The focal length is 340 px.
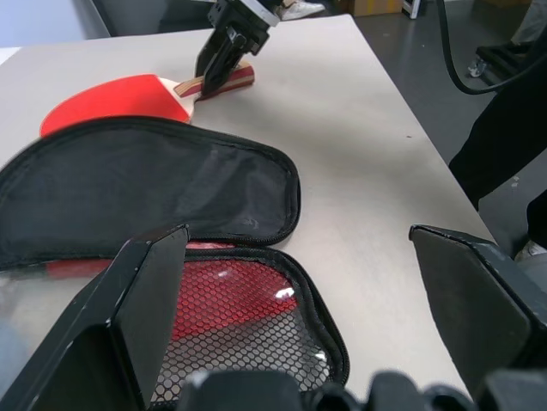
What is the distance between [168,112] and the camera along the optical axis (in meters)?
0.401

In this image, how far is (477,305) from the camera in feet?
0.234

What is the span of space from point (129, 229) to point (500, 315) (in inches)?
10.53

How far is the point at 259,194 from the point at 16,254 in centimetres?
19.8

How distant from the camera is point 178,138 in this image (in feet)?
1.139

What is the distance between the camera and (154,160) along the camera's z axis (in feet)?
1.077

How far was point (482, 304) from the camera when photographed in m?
0.070

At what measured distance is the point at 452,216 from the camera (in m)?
0.262

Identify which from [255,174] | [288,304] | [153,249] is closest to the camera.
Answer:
[153,249]

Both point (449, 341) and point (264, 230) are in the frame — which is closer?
point (449, 341)

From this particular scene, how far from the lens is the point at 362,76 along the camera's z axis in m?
0.434

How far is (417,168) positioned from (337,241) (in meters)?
0.110

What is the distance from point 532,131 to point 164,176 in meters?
0.839

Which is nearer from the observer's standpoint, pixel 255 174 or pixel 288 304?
pixel 288 304

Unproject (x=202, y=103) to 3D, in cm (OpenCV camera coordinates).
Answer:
(-9.0, -12.9, 43.0)

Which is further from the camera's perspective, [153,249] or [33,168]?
[33,168]

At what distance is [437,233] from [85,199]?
0.301 m

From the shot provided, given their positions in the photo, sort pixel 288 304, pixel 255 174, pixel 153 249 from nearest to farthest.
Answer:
pixel 153 249 → pixel 288 304 → pixel 255 174

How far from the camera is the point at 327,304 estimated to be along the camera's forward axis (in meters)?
0.223

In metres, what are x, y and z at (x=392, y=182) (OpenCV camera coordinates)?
(0.103, -0.020, 0.294)

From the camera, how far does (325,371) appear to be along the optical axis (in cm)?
18.1

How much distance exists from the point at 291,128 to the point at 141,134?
0.157 m

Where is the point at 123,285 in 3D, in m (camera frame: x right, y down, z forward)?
(-0.028, 0.015, 0.064)
